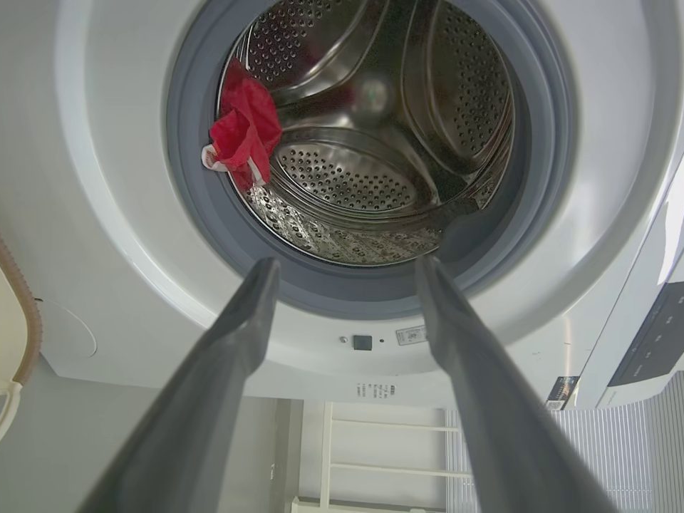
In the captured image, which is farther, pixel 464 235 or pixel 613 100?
pixel 464 235

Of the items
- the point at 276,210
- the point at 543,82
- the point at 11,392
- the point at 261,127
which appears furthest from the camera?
the point at 276,210

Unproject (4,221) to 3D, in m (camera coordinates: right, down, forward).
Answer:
(-0.352, -0.037, 0.367)

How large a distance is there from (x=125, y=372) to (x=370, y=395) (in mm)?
336

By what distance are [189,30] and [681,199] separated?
0.420 metres

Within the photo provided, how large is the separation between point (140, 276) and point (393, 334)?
0.941 ft

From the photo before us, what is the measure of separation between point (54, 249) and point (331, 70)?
1.610ft

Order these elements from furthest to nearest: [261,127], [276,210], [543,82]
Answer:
[276,210], [261,127], [543,82]

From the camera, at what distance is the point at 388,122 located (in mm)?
650

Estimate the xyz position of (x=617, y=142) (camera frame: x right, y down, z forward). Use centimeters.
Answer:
(22.1, -9.2, 26.9)

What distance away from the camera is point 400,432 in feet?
7.127

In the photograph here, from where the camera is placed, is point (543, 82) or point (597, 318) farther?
point (597, 318)

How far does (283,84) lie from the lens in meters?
0.640

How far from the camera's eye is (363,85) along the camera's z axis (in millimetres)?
618

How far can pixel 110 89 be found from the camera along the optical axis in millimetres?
297

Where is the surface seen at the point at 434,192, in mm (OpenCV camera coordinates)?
(189, -133, 718)

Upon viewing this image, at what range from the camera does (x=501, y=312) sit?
0.377 m

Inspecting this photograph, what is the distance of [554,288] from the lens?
349 mm

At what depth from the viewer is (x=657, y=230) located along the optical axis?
0.956 feet

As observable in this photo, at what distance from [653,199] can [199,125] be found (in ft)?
1.289

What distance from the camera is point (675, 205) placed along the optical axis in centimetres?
27.8

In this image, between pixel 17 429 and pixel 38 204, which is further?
pixel 17 429

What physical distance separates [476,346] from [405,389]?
0.396 meters
